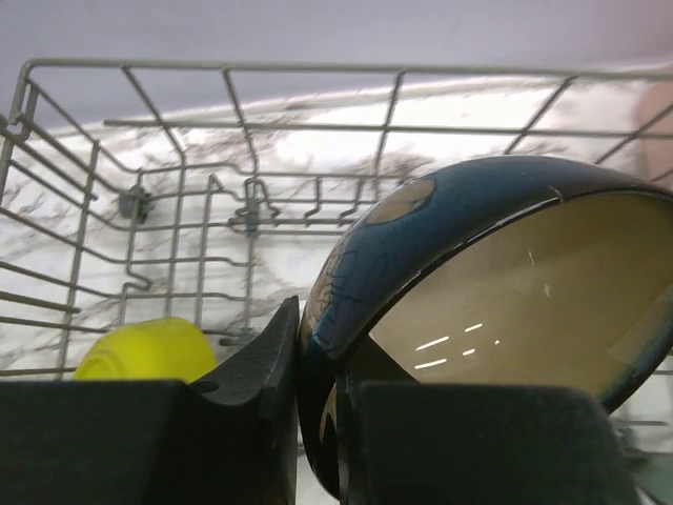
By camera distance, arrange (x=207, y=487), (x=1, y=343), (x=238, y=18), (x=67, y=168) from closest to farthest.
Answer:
(x=207, y=487), (x=238, y=18), (x=1, y=343), (x=67, y=168)

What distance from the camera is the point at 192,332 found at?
283 millimetres

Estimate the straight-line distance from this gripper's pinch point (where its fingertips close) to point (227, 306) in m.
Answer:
0.250

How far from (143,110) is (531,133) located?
37.5cm

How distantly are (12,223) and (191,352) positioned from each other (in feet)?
0.885

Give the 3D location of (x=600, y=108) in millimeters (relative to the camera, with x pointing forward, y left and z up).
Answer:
(442, -283, 161)

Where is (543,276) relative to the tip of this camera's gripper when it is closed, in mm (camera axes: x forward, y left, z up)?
(6, -84, 12)

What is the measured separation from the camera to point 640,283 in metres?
0.140

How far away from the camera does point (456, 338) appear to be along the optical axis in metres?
0.164

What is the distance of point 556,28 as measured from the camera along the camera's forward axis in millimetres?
396

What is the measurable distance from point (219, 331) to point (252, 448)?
32.4 centimetres

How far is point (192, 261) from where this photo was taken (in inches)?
15.26

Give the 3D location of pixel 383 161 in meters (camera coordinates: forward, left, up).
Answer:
(0.421, -0.044, 0.098)

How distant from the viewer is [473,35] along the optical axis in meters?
0.391

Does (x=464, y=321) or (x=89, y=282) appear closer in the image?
(x=464, y=321)

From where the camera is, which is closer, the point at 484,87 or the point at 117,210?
the point at 117,210

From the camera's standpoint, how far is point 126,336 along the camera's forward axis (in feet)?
0.873

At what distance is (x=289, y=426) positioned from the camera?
10.0cm

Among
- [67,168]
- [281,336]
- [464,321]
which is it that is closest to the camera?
[281,336]

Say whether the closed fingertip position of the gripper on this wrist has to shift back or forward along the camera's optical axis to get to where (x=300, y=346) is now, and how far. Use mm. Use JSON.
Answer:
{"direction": "back", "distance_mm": 40}

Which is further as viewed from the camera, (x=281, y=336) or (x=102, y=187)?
(x=102, y=187)

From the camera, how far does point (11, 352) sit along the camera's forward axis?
363mm

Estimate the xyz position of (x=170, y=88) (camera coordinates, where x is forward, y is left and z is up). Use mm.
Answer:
(408, 169, 168)

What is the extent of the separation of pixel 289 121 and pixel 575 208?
350mm

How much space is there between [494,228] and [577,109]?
447 millimetres

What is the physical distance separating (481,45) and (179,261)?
0.364 meters

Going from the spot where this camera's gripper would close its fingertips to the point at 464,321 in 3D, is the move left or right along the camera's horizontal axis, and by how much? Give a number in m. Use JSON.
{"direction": "right", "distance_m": 0.056}
